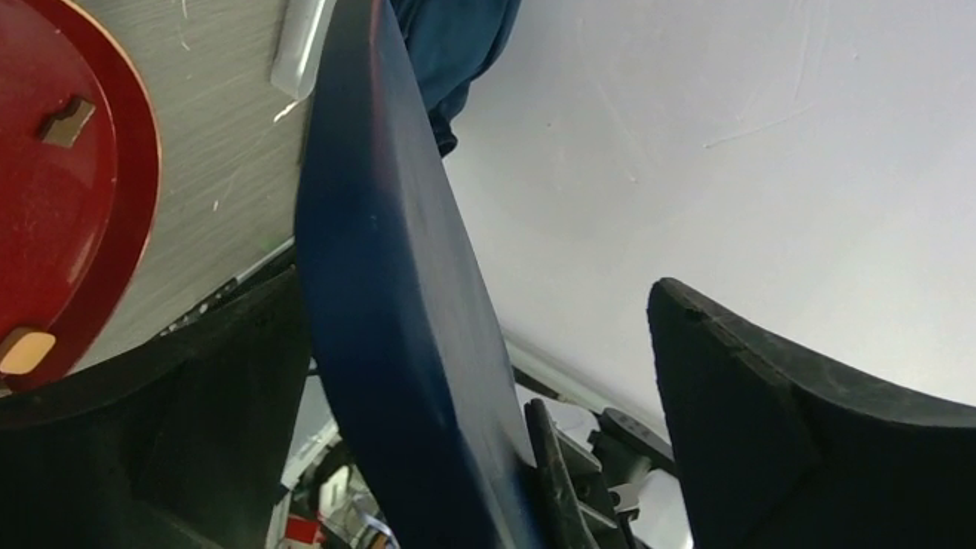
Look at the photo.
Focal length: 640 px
Tell me the distance from the viewpoint to the red plate seen at <6, 218>. (Unit: meters) 0.325 m
Estimate how far the red plate seen at <6, 218> sits to the left or right of the gripper tips. (Unit: meters) 0.245 m to the left
